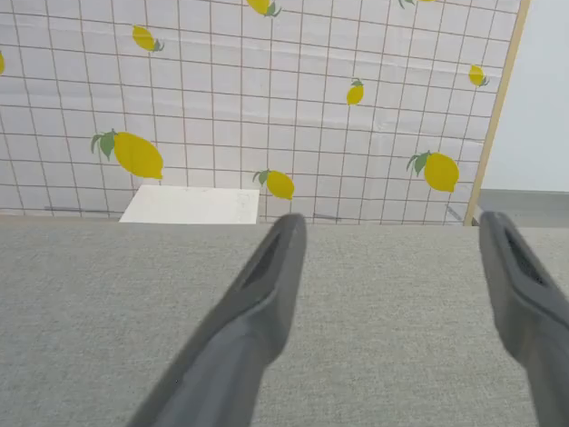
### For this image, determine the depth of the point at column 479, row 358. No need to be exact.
Maybe 27 centimeters.

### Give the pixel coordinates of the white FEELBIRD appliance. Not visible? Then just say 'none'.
none

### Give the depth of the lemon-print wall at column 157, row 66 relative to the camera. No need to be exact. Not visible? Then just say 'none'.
I'd estimate 82 centimeters.

